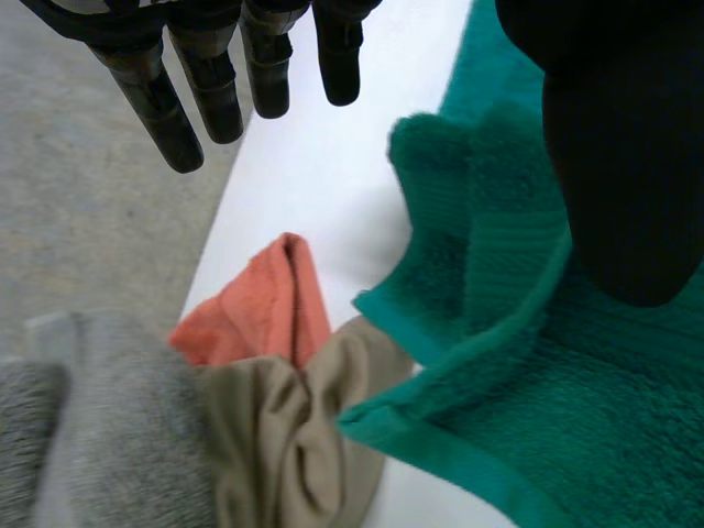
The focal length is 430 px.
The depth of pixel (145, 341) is 18 cm.
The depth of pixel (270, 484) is 18 cm.
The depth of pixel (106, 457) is 14 cm.
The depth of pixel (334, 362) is 21 cm.
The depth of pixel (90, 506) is 13 cm.
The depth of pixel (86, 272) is 52 cm.
